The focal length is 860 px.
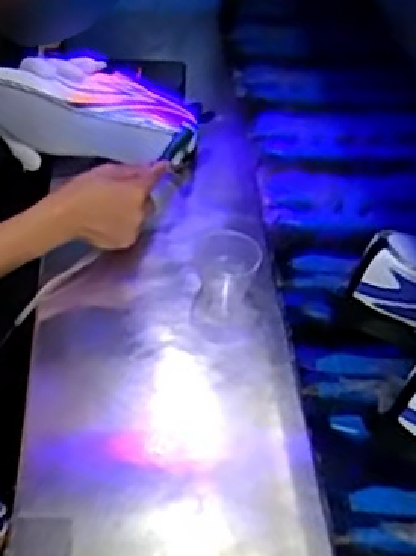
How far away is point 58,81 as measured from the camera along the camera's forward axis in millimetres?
926

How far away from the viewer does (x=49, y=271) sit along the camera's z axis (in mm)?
854

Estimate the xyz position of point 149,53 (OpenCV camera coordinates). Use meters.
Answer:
(-0.082, -0.318, 1.199)

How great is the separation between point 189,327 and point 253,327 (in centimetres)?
6.0

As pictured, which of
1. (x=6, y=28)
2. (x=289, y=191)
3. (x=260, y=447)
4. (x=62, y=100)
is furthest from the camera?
(x=289, y=191)

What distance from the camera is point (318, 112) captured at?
1148 mm

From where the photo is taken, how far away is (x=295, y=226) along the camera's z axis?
101.6cm

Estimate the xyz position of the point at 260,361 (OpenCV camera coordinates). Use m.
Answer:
(0.047, 0.074, 0.829)

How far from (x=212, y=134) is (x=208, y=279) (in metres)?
0.318

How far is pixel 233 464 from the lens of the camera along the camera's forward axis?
2.463ft

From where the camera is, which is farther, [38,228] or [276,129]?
[276,129]

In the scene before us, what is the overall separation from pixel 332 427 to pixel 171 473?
0.159 meters

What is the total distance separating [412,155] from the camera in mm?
1075

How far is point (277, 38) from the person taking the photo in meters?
1.268

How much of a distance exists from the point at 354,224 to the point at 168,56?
0.390 metres

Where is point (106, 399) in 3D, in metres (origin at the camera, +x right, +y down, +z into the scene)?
(-0.092, 0.106, 0.794)

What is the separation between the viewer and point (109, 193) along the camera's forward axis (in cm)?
84.9

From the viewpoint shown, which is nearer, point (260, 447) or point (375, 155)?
point (260, 447)

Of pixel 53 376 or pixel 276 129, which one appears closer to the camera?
pixel 53 376

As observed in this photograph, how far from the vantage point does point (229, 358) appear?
32.73 inches

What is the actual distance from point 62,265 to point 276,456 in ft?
0.885

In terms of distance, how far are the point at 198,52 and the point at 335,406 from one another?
61.8cm

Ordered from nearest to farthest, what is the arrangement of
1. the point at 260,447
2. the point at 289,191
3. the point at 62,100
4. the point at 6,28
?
1. the point at 6,28
2. the point at 260,447
3. the point at 62,100
4. the point at 289,191
